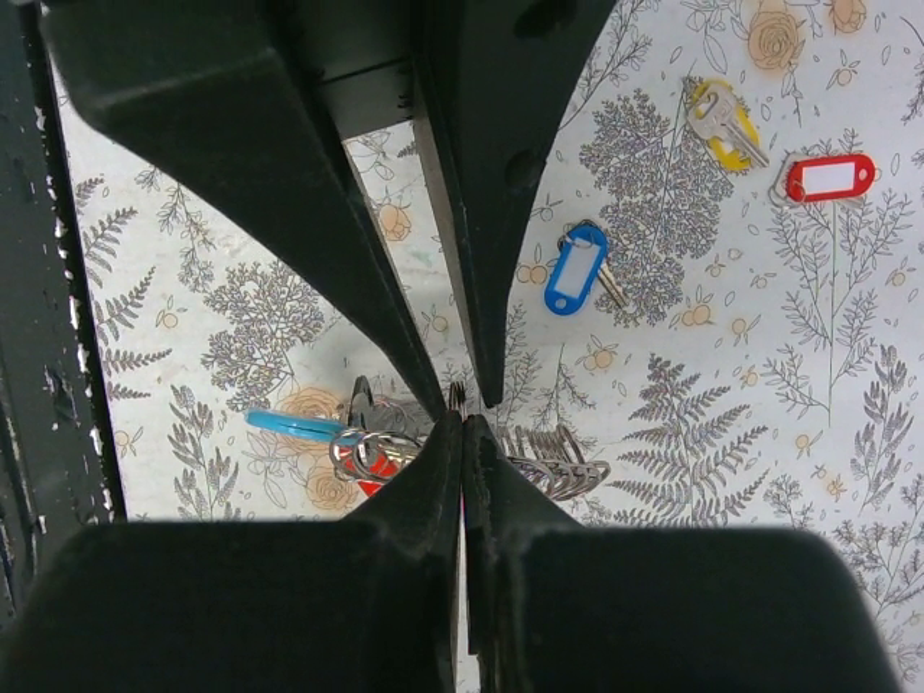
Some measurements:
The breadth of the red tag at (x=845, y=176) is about 0.9 in.
